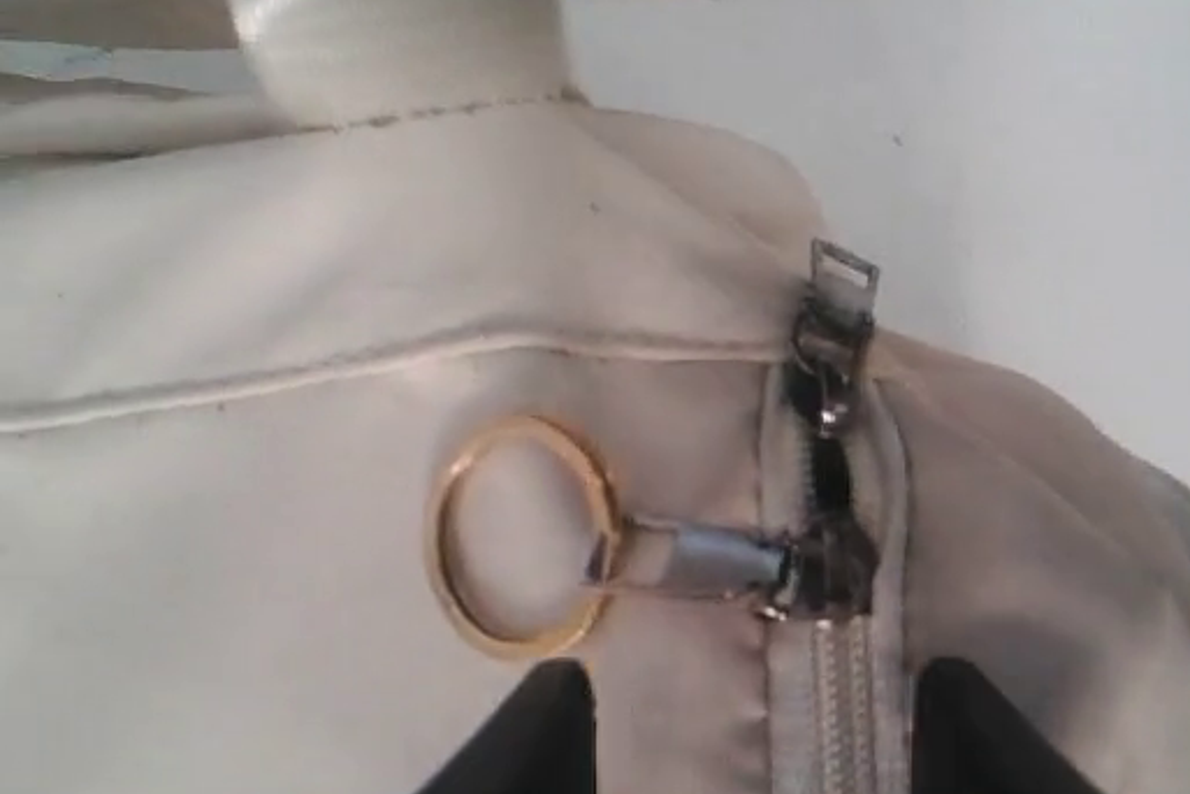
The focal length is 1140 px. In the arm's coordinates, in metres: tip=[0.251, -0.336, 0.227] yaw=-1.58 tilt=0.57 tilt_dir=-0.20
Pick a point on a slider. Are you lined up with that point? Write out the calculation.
Slider: at (824, 572)
Spot straight below the gripper: (737, 734)
Gap right in the picture ≈ 0.010 m
Gap up in the picture ≈ 0.019 m
Picture right, in the arm's axes = (cos(yaw), sin(yaw)) = (cos(-1.58), sin(-1.58)) = (-0.009, -1.000)
Picture up, in the arm's axes = (-sin(yaw), cos(yaw)) = (1.000, -0.009)
Move = gap right * picture right + gap up * picture up = 0.010 * (-0.009, -1.000) + 0.019 * (1.000, -0.009) = (0.019, -0.010) m
Target = tip + move = (0.251, -0.336) + (0.019, -0.010) = (0.270, -0.346) m
Length of the move = sqrt(0.019^2 + (-0.010)^2) = 0.021 m
Lined up (within 0.02 m)? 0.021 >= 0.02, so no
